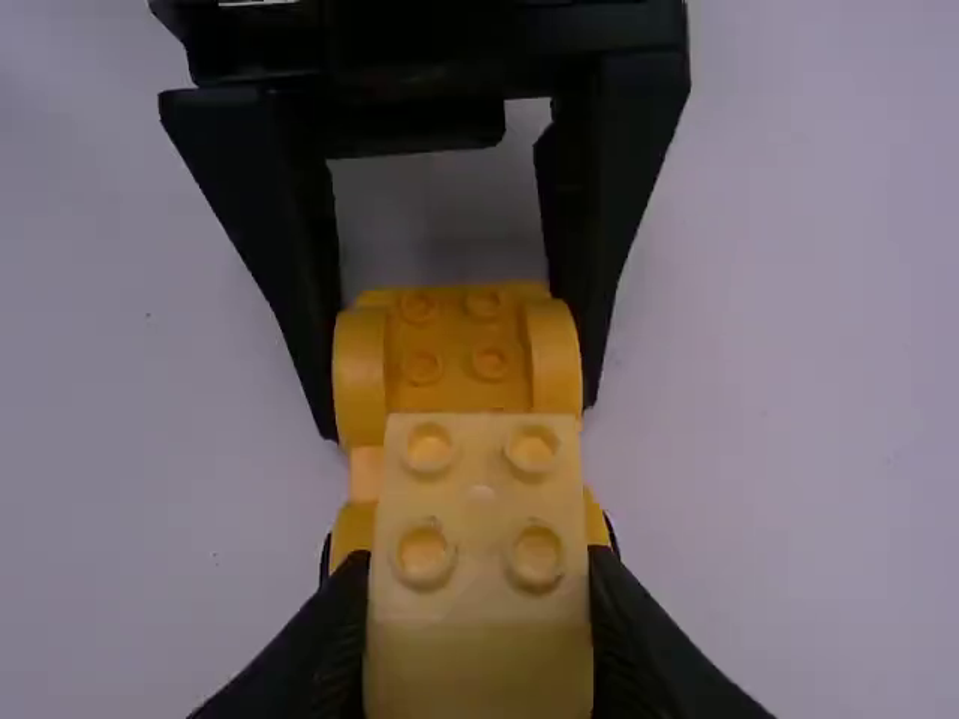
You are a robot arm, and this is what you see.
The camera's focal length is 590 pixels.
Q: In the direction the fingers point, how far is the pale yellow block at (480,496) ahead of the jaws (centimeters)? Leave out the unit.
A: 0.7
